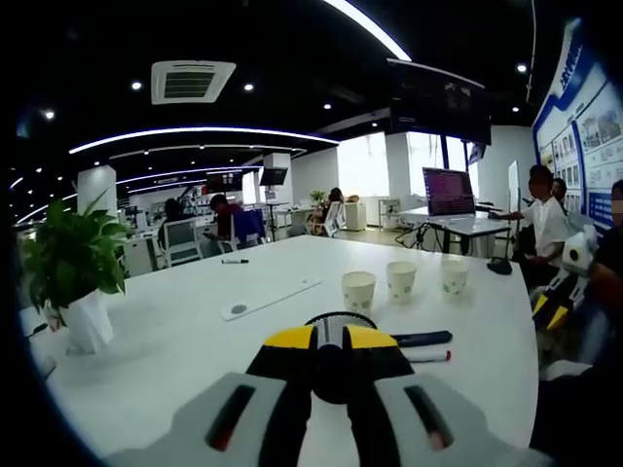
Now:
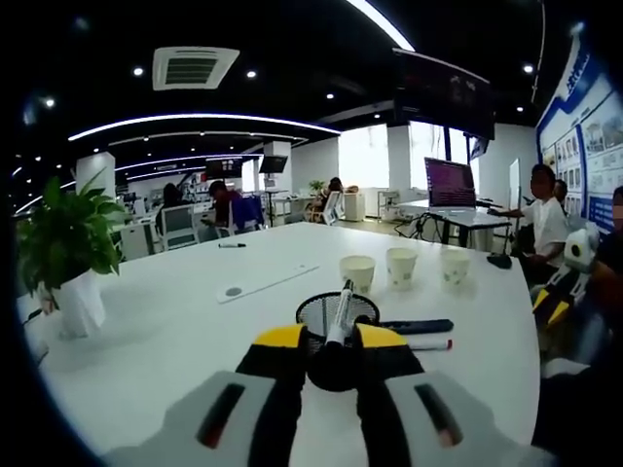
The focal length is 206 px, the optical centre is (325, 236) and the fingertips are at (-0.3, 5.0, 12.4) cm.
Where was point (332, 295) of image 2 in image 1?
[333, 314]
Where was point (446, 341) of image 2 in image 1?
[444, 352]
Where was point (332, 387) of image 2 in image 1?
[333, 400]
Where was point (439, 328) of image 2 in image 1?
[438, 340]
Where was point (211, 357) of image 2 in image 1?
[217, 370]
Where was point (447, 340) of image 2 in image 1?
[445, 351]
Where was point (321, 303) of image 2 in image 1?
[323, 322]
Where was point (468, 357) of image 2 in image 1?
[467, 367]
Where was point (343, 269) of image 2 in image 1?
[344, 287]
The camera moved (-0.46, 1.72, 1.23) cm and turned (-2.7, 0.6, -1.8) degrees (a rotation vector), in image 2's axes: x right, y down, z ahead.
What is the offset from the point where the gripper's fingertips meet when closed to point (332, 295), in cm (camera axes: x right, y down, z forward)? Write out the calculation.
Match in image 1: (333, 314)
Lens distortion: small
Without the rotation = (333, 314) rotated by (2.7, -0.6, 1.8) degrees = (328, 303)
Parallax in y = 303 - 295 = 8 px, too small to triangulate
Depth ≈ 24.9 cm
Right of the camera ≈ 0.9 cm
Down from the camera ≈ 7.3 cm
Offset = (right, down, depth) - fingertips = (0.9, 7.3, 24.9) - (-0.3, 5.0, 12.4) = (1.2, 2.3, 12.5) cm
Is that point where the fingertips would close? no
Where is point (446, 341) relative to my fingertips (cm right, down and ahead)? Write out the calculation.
Match in image 1: (444, 352)
Lens distortion: too large to triangulate
Depth ≈ 24.1 cm
Right of the camera ≈ 18.2 cm
Down from the camera ≈ 15.8 cm
Offset = (right, down, depth) - fingertips = (18.2, 15.8, 24.1) - (-0.3, 5.0, 12.4) = (18.5, 10.8, 11.7) cm
Is that point where the fingertips would close? no
